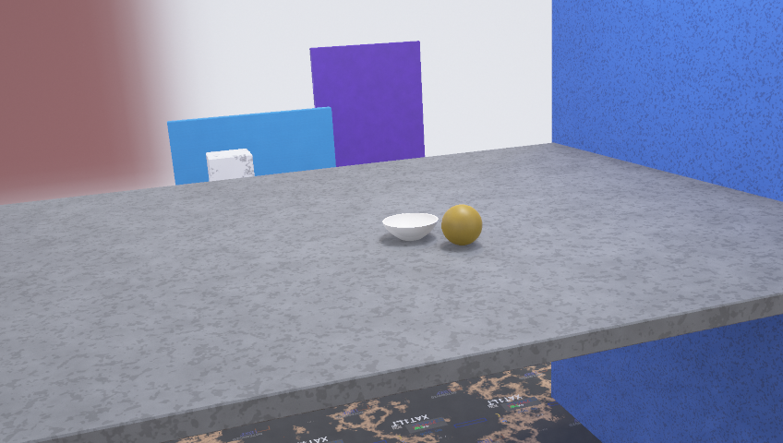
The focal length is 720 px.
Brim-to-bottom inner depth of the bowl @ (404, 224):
2.4 cm
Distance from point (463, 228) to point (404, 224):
15.6 cm
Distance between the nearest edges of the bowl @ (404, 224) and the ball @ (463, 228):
2.0 cm
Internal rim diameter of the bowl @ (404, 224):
9.0 cm
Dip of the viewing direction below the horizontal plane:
15 deg
